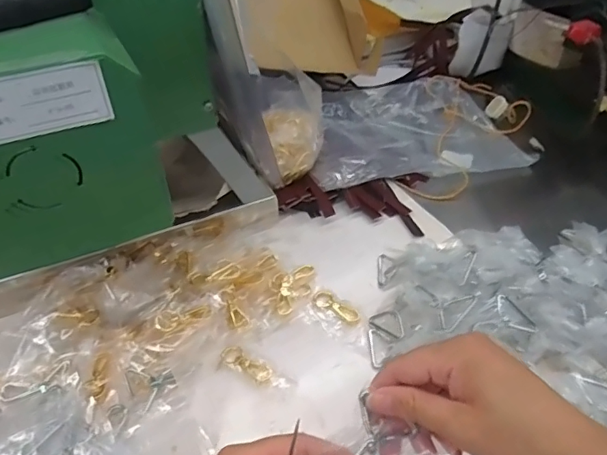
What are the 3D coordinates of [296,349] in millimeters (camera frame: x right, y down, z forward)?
(-7, 124, 516)

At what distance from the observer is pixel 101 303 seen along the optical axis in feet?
1.711

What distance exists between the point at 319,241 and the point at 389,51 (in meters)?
0.595

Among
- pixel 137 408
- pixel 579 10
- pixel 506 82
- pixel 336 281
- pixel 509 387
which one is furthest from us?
pixel 506 82

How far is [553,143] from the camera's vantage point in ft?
2.868

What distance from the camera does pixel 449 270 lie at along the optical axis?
52.5cm

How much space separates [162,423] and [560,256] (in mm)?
444

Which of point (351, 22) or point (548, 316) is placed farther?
point (351, 22)

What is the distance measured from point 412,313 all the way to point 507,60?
2.387 feet

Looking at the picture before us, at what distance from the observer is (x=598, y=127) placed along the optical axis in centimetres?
81.4

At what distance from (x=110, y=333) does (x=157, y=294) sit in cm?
6.0

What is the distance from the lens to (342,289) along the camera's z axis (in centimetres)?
58.1

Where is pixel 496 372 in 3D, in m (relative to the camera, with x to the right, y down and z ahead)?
(0.118, 0.088, 0.309)

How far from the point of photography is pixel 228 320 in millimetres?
531

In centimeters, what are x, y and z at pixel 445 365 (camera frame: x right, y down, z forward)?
(9.0, 8.8, 32.1)

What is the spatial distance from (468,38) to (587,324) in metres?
0.615

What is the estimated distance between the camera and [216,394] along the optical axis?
47.3 cm

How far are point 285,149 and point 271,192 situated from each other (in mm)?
73

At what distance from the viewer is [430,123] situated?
0.844 m

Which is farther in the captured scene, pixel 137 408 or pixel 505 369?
pixel 137 408

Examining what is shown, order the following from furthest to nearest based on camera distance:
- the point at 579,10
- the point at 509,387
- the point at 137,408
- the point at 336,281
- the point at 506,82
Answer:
the point at 506,82, the point at 579,10, the point at 336,281, the point at 137,408, the point at 509,387

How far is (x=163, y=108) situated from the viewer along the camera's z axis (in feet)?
1.633

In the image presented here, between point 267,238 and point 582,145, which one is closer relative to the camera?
point 267,238
